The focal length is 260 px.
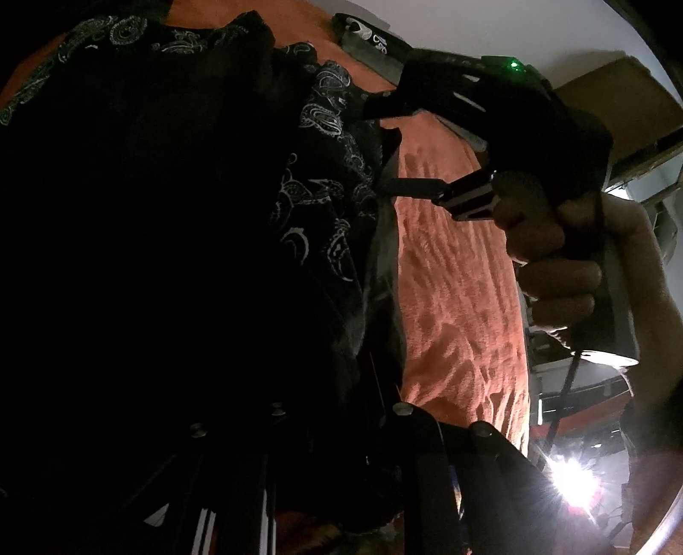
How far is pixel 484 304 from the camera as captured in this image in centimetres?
38.8

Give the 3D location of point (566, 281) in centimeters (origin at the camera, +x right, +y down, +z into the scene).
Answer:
(10.7, -0.4, 9.1)

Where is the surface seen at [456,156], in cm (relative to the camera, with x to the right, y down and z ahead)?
(28.8, -32.5, 54.4)

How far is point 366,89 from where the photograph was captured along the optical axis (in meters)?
0.372

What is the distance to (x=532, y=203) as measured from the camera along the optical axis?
109mm

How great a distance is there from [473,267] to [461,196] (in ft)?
0.822

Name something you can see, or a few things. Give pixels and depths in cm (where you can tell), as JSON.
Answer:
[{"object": "orange bedspread", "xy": [461, 299], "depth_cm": 34.1}, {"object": "bright lamp glare", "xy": [572, 482]}]

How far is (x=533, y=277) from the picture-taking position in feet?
0.341

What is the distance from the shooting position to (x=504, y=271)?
495mm

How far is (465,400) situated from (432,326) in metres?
0.106

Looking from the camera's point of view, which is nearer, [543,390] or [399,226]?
[399,226]

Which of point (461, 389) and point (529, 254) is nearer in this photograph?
point (529, 254)

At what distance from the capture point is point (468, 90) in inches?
3.73

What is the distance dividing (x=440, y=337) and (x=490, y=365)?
0.496ft

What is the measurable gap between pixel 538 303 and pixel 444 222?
1.008 ft

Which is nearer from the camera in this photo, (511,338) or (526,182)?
(526,182)

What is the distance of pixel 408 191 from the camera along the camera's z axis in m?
0.211

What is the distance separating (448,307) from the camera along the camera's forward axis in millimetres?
310
